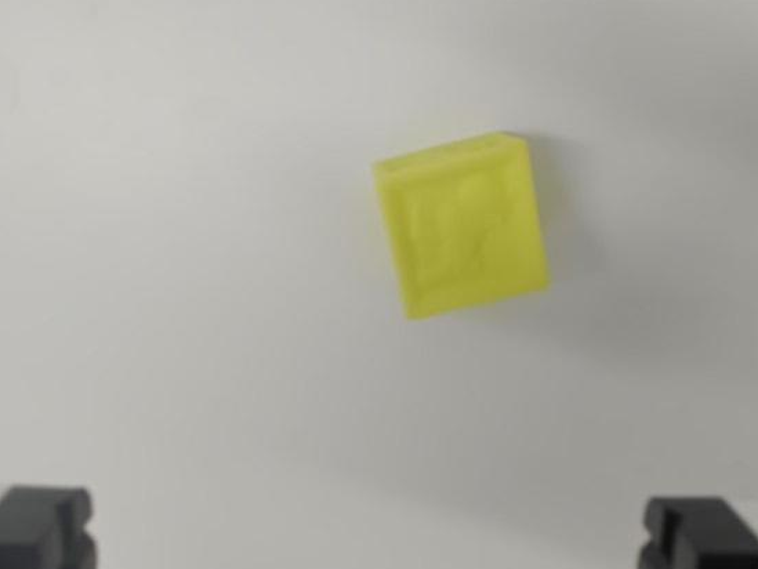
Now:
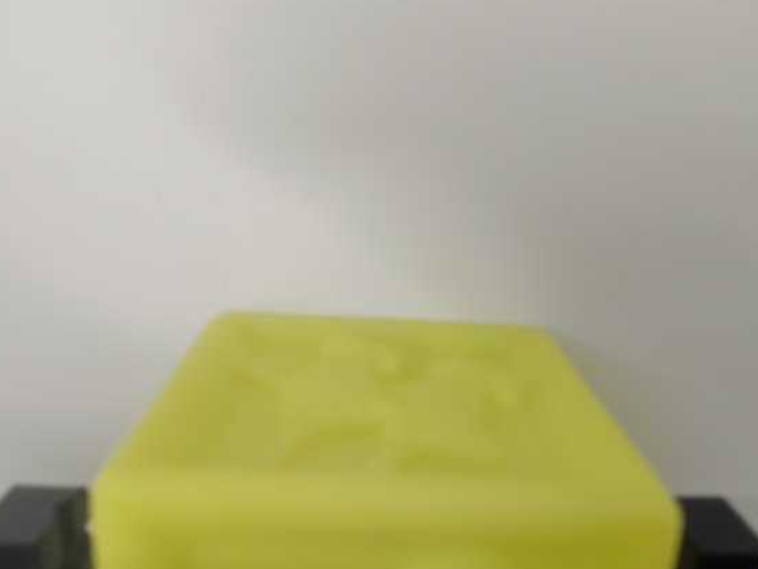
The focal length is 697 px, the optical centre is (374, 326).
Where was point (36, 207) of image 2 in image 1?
[298, 140]
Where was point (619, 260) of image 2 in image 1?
[518, 95]
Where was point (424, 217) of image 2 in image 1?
[440, 101]
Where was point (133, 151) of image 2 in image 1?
[329, 108]
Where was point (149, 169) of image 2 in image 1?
[336, 113]
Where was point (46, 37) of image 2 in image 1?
[291, 76]
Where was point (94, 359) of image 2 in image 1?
[330, 194]
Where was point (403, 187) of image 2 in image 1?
[429, 91]
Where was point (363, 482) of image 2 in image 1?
[442, 163]
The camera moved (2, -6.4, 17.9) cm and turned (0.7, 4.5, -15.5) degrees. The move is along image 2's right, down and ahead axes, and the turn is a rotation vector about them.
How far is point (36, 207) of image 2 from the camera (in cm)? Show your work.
In image 1: (298, 140)
Lens distortion: small
With the camera's turn undone = (298, 140) rotated by (-0.7, -4.5, 15.5) degrees = (295, 126)
Parallax in x = 295 - 36 = 259 px
Pixels from centre = 295 - 374 = -79 px
Depth = (focal length · move right - pixels from centre · move ahead) / parallax = (697 · 2 - (-79) · 17.9) / 259 = (1394 - (-1414.1)) / 259 = 2808.1 / 259 = 10.8 cm
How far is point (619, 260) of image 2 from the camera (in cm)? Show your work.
In image 1: (518, 95)
Lens distortion: small
With the camera's turn undone = (518, 95) rotated by (-0.7, -4.5, 15.5) degrees = (516, 147)
Parallax in y = 147 - 260 = -113 px
Pixels from centre = 147 - 326 = -179 px
Depth = (focal length · move down - pixels from centre · move ahead) / parallax = (697 · (-6.4) - (-179) · 17.9) / (-113) = (-4460.8 - (-3204.1)) / (-113) = -1256.7 / (-113) = 11.1 cm
